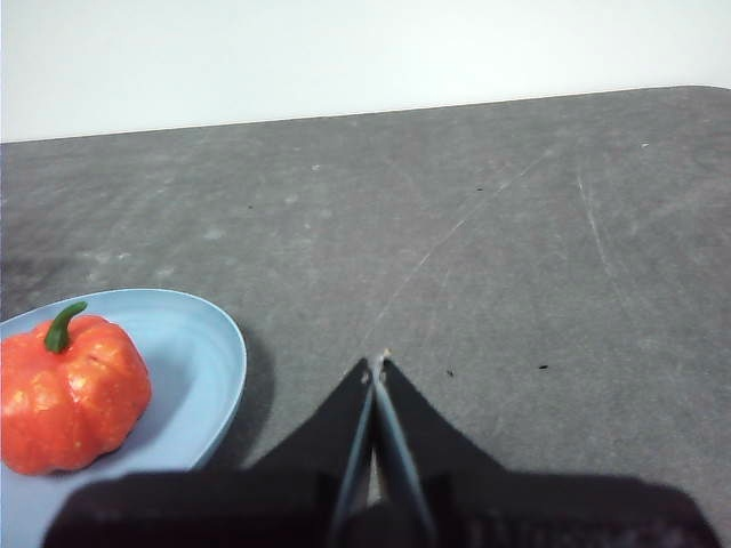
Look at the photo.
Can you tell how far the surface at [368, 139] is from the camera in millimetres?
~637 mm
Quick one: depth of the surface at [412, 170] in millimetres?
~543 mm
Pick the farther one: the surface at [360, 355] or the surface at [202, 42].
The surface at [202, 42]
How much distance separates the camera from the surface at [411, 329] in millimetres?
~330 mm
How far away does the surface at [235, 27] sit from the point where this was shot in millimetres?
~674 mm
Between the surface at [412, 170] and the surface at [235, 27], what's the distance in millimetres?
~332 mm
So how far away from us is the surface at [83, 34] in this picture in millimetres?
~678 mm
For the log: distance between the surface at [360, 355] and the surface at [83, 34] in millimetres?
~636 mm
